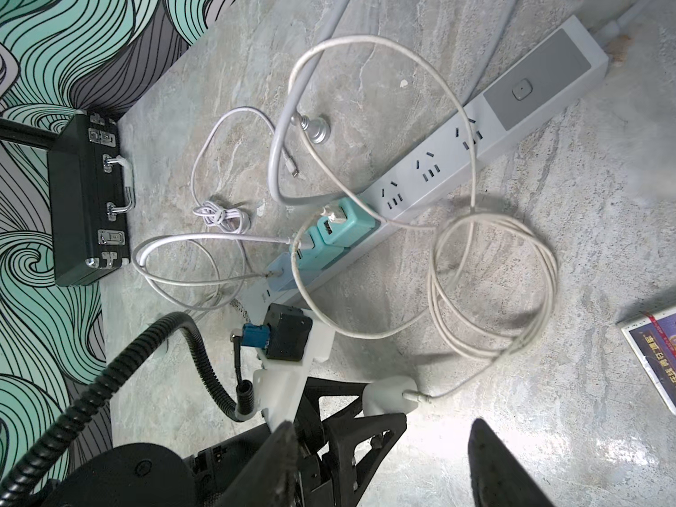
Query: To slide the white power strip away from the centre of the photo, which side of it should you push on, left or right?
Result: left
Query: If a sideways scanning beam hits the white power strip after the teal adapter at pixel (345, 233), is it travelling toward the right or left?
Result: right
